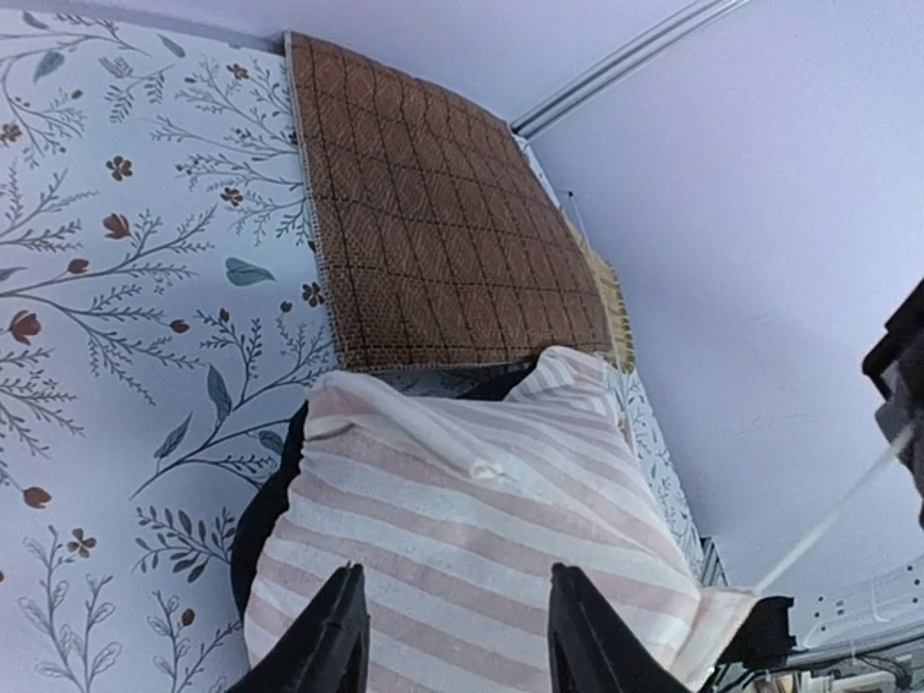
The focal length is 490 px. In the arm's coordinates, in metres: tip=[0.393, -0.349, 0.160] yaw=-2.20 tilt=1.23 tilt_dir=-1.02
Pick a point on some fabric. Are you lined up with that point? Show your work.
Fabric: pixel (454, 267)
Going straight down, the gripper lands at: (207, 592)
Gap right in the picture ≈ 0.124 m
Gap up in the picture ≈ 0.255 m
Picture right, in the arm's axes = (cos(yaw), sin(yaw)) = (cos(-2.20), sin(-2.20)) = (-0.589, -0.808)
Picture up, in the arm's axes = (-sin(yaw), cos(yaw)) = (0.808, -0.589)
Move = gap right × picture right + gap up × picture up = 0.124 × (-0.589, -0.808) + 0.255 × (0.808, -0.589) = (0.133, -0.250) m
Target = tip + move = (0.393, -0.349) + (0.133, -0.250) = (0.526, -0.599) m
Distance to move = √(0.133² + (-0.250)²) = 0.283 m
Lined up (within 0.02 m)? 0.283 ≥ 0.02, so no
